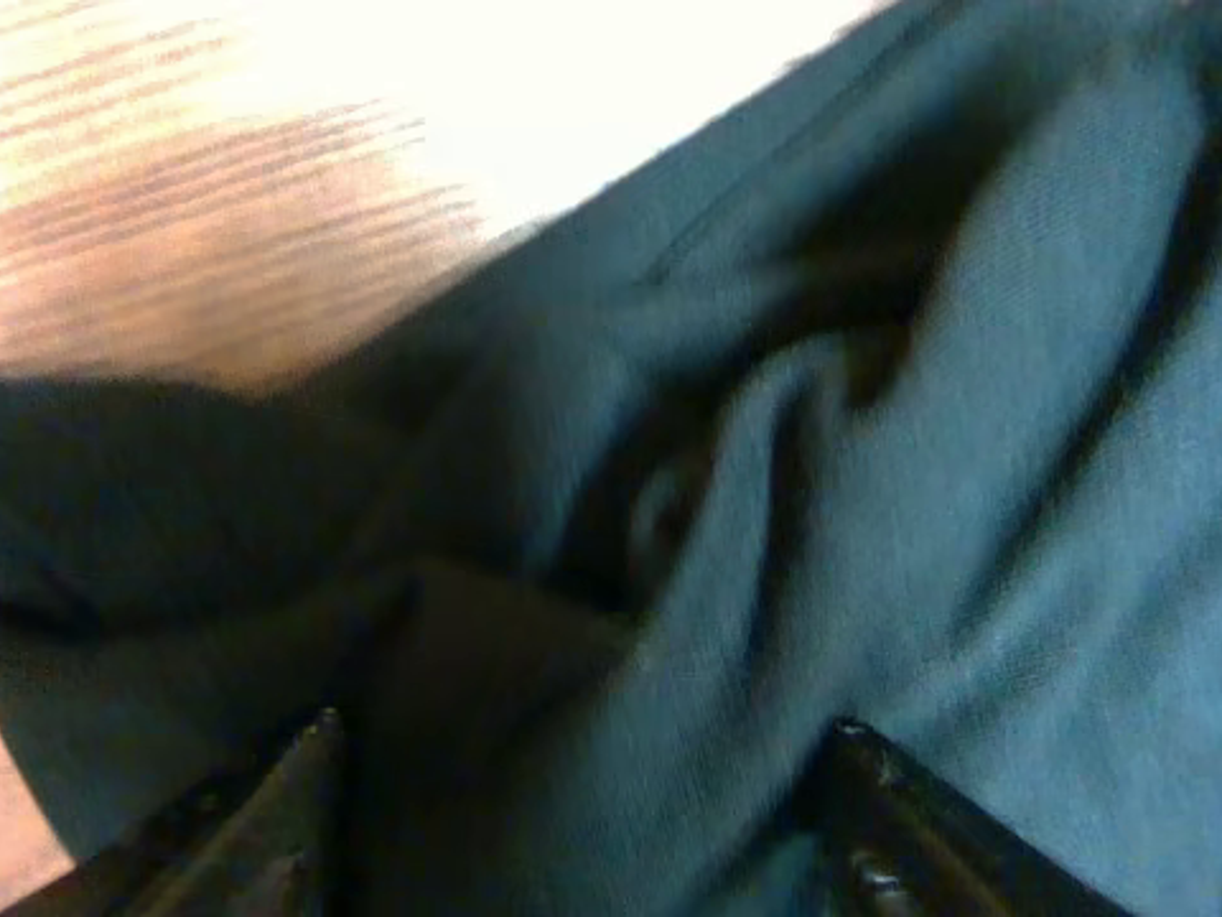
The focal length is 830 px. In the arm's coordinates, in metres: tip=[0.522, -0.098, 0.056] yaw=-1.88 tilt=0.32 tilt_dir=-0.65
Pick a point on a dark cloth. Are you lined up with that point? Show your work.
Dark cloth: at (889, 434)
Spot straight below the gripper: (582, 753)
Gap right in the picture ≈ 0.041 m
Gap up in the picture ≈ 0.035 m
Picture right, in the arm's axes = (cos(yaw), sin(yaw)) = (cos(-1.88), sin(-1.88)) = (-0.304, -0.953)
Picture up, in the arm's axes = (-sin(yaw), cos(yaw)) = (0.953, -0.304)
Move = gap right × picture right + gap up × picture up = 0.041 × (-0.304, -0.953) + 0.035 × (0.953, -0.304) = (0.021, -0.050) m
New position = tip + move = (0.522, -0.098) + (0.021, -0.050) = (0.543, -0.148) m
Distance to move = √(0.021² + (-0.050)²) = 0.054 m
Lined up (within 0.02 m)? 0.054 ≥ 0.02, so no
